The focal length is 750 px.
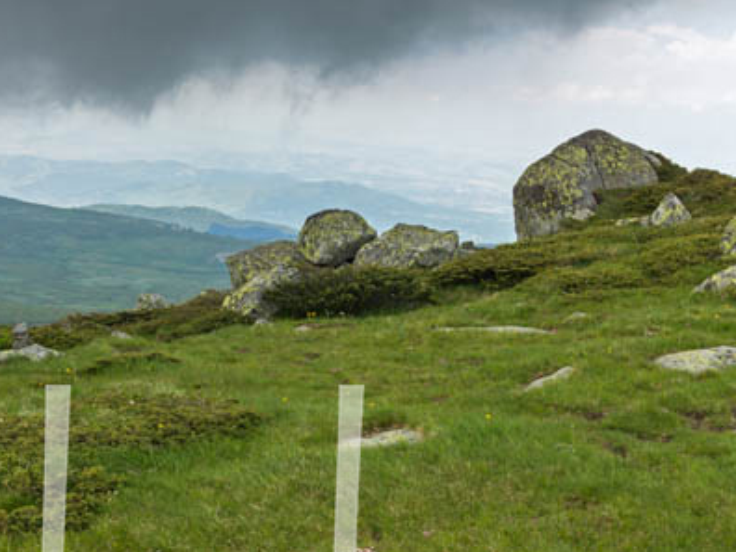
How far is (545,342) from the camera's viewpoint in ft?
76.6

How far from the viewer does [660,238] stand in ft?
131

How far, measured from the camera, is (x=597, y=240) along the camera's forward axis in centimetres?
4181

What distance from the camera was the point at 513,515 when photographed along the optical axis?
11.6 m

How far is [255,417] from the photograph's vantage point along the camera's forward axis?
17513 millimetres

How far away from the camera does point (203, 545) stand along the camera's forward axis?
11.4m

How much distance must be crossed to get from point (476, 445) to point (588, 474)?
238 centimetres

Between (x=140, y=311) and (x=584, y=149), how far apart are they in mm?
36770

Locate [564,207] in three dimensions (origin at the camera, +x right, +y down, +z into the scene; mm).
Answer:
(14295, -4722, 55317)

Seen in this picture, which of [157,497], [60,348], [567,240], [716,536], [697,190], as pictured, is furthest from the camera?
[697,190]

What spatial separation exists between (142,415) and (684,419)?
11.9 metres

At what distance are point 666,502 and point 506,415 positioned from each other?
5.11 metres

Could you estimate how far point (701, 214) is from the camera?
4688 centimetres

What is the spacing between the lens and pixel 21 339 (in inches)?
1359

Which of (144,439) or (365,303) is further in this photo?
(365,303)

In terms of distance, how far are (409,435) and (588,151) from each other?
51090mm

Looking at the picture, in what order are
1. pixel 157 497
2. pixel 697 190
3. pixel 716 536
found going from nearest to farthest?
pixel 716 536 → pixel 157 497 → pixel 697 190

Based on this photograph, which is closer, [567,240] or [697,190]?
[567,240]

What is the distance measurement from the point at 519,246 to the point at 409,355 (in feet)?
70.0

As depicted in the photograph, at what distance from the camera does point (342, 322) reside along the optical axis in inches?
1289

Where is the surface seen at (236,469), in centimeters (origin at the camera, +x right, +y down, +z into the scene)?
(-254, 380, 1418)

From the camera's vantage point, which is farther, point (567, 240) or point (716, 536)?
point (567, 240)

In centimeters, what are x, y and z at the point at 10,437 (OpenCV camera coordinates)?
(-753, 346, 1545)
